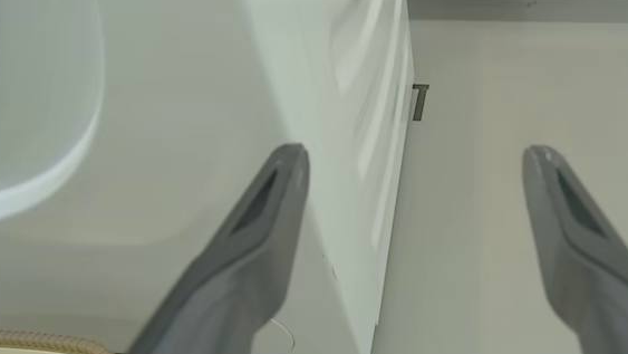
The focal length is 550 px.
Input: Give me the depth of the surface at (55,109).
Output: 33.4 centimeters.
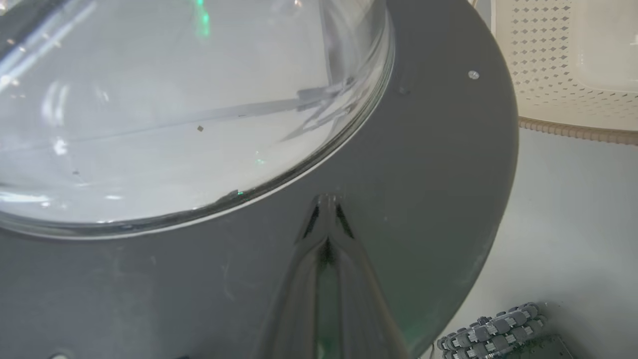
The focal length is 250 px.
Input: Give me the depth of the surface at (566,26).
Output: 24.7 centimeters.
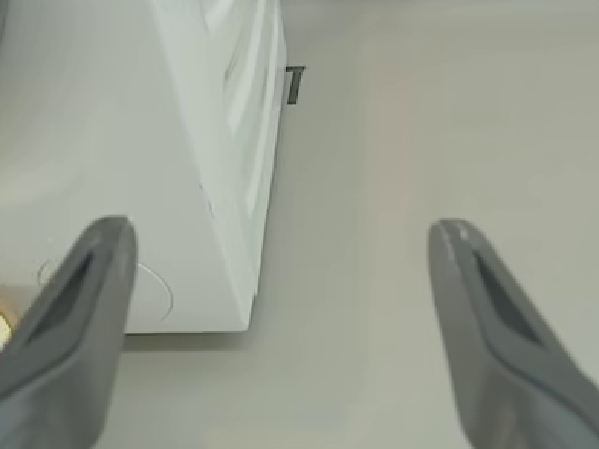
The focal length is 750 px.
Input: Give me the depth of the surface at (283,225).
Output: 74.4 centimeters.
